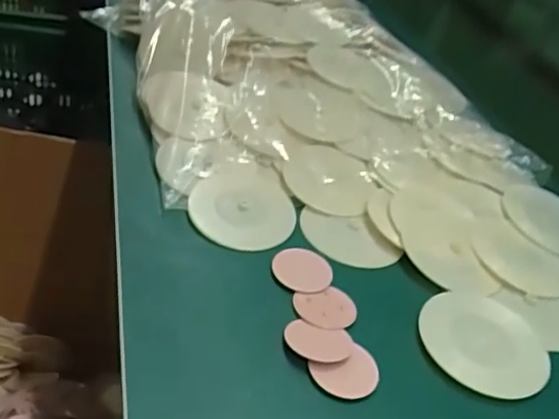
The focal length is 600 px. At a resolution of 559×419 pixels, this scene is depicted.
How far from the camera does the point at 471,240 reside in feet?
1.580

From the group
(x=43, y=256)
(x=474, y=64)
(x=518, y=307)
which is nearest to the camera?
(x=518, y=307)

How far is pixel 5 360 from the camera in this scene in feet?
2.898

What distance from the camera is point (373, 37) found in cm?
69.2

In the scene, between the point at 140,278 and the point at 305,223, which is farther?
the point at 305,223

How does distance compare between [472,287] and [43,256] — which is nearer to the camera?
[472,287]

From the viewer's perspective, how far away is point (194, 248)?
443 mm

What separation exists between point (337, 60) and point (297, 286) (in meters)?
0.346

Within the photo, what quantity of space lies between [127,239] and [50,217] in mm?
486

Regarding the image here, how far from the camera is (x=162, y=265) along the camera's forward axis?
0.423 m

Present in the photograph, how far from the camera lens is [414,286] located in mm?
446

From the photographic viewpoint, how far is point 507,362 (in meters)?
0.404

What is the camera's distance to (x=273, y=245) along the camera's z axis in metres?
0.452

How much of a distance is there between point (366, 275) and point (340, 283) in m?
0.026

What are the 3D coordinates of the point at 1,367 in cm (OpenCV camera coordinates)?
(-41.6, 23.6, 87.1)

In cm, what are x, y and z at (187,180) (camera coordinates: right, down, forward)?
(-7.4, -2.4, 47.8)

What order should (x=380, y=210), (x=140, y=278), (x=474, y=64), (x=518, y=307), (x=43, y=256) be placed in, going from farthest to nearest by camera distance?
(x=474, y=64), (x=43, y=256), (x=380, y=210), (x=518, y=307), (x=140, y=278)

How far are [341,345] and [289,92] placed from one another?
27.9 centimetres

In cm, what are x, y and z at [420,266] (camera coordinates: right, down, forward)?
(10.6, 4.3, 45.5)

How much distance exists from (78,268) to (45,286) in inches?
3.06

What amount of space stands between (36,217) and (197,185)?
49.7cm

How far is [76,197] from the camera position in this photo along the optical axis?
840 millimetres

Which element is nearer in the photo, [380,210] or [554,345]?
[554,345]
